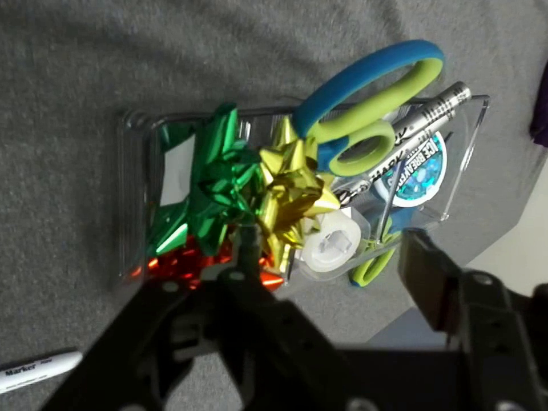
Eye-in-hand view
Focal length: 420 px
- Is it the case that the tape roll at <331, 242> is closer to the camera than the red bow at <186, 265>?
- no
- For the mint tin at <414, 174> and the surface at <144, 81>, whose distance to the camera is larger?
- the mint tin at <414, 174>
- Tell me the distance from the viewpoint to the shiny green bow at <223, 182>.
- approx. 0.165 m
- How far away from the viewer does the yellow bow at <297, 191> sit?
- approx. 0.180 m
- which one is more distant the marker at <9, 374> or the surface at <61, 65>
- the marker at <9, 374>
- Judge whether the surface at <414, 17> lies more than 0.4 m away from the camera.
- no
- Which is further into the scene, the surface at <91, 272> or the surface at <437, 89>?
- the surface at <437, 89>
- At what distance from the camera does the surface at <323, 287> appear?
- approx. 0.416 m
